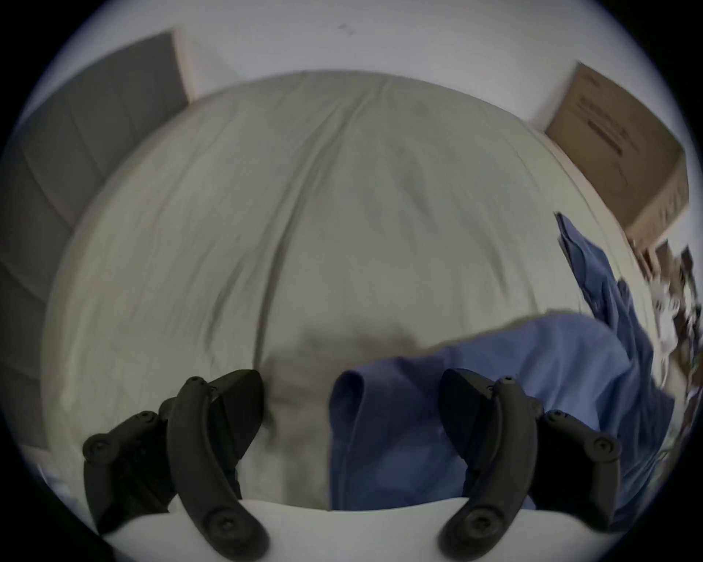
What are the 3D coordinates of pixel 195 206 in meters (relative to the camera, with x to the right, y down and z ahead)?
(-0.150, -0.073, 0.154)

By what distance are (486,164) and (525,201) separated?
67mm

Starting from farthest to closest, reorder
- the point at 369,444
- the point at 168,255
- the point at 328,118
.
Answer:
the point at 328,118 > the point at 168,255 > the point at 369,444

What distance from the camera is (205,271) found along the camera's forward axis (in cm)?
12.4

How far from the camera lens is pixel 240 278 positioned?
12.2 centimetres

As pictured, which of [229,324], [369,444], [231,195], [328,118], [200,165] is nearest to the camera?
[369,444]

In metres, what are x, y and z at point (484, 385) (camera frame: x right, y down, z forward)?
(0.056, 0.044, 0.069)

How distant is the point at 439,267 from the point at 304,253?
88 mm

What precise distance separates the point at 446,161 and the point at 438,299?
17.0 cm

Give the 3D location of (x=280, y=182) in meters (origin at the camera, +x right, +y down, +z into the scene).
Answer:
(-0.063, -0.087, 0.163)

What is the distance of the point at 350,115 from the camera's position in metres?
0.243

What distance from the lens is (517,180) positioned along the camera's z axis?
0.630 feet

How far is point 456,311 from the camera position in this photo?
0.378 feet

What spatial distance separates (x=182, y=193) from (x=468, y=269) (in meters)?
0.281

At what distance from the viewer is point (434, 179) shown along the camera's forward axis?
0.171m

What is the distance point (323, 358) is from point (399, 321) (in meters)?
0.046

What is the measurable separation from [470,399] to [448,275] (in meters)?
0.079

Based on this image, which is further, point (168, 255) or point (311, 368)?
point (168, 255)

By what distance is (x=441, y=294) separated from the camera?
0.394ft

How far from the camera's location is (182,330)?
0.345 feet

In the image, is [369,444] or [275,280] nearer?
[369,444]

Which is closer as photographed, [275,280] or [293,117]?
[275,280]

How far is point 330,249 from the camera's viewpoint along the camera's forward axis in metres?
0.132
